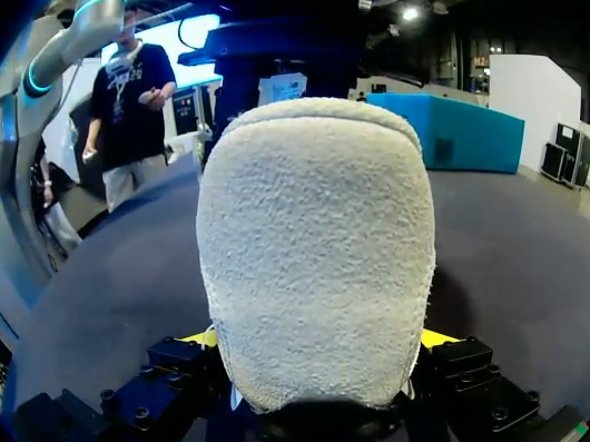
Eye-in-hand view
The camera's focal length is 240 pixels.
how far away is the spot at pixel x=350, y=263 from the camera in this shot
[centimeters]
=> 5.2 cm
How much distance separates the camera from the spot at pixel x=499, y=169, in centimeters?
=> 37.0 cm
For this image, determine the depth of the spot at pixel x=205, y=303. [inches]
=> 6.3 in
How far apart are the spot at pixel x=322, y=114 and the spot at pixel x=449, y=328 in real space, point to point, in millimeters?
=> 143 mm
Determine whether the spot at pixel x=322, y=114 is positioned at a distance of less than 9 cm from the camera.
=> yes
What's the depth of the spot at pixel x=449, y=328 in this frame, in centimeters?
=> 11.3 cm
